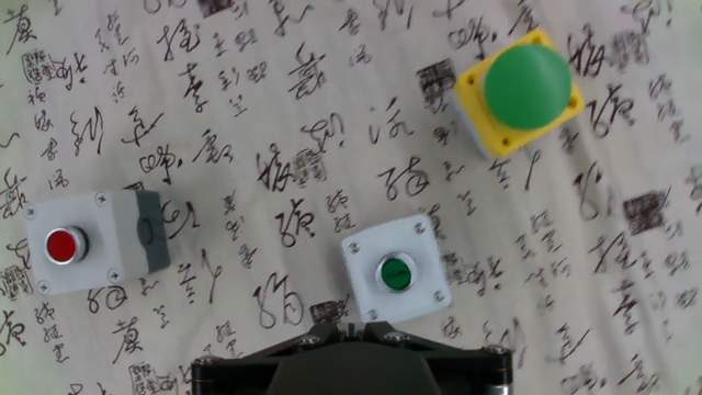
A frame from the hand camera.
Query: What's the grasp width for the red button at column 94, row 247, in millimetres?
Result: 71 millimetres.
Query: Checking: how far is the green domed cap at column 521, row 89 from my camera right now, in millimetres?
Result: 349 millimetres.
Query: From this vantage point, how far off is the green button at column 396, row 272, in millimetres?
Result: 365 millimetres.
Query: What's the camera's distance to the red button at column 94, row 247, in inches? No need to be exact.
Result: 15 inches.
